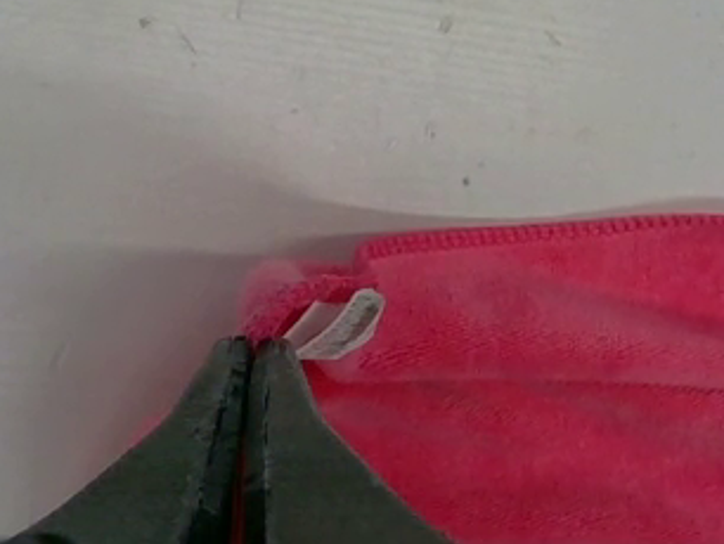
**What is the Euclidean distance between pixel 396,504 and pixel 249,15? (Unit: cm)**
I get 18.6 cm.

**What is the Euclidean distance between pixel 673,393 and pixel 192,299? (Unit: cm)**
I get 14.6 cm.

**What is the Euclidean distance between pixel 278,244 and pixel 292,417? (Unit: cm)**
I get 15.2 cm.

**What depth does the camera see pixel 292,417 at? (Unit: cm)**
It's 10.9 cm away.

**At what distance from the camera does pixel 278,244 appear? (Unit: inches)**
That's 10.1 in.

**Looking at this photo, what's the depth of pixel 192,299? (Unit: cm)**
Looks like 25.4 cm.

